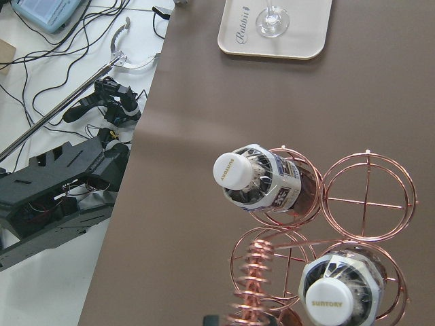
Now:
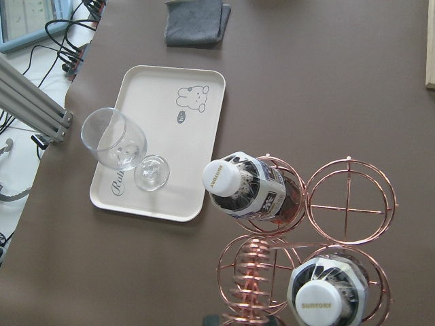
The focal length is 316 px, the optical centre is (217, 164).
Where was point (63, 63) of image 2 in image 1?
out of view
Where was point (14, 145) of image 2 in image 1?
[131, 24]
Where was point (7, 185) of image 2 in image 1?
[129, 57]
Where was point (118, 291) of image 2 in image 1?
[248, 120]
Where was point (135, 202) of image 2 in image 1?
[258, 48]
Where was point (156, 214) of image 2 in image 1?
[279, 55]
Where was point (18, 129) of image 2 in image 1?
[132, 10]
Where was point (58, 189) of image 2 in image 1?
[187, 43]
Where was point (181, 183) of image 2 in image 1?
[301, 28]
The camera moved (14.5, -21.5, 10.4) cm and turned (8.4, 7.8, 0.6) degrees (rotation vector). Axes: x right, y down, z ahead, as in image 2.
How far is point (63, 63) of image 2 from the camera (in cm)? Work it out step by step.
Same point in image 1: out of view, so can't triangulate
Estimated depth ≈ 84.6 cm
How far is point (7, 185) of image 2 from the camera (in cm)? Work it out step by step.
Same point in image 1: (129, 57)
Lens distortion: small
Without the rotation = (129, 57) rotated by (-8.4, -7.8, -0.6) degrees = (84, 104)
Shift in y = 104 − 185 = -81 px
Pixels from centre = 104 − 164 = -60 px
Depth = (focal length × move down − pixels from centre × move ahead) ÷ shift = (316 × (-21.5) − (-60) × 10.4) ÷ (-81) = (-6794 − (-624)) ÷ (-81) = -6170 ÷ (-81) = 76.2 cm
